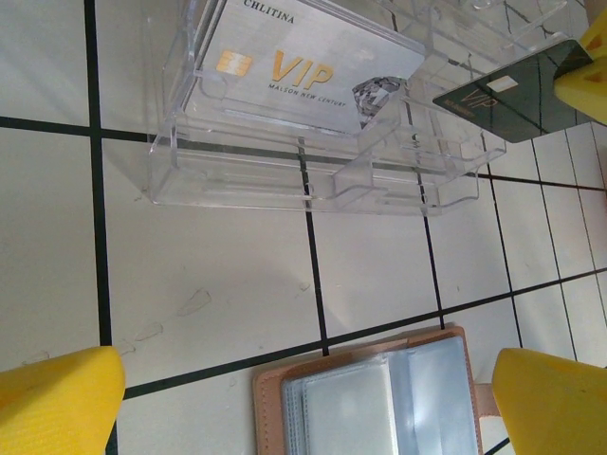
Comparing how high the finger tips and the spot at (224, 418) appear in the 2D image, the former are higher.
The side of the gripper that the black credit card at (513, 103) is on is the right.
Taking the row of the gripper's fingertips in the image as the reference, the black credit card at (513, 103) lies above it.
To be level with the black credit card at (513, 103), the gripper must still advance 4 in.
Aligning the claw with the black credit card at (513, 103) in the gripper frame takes 4 in right and 2 in up.
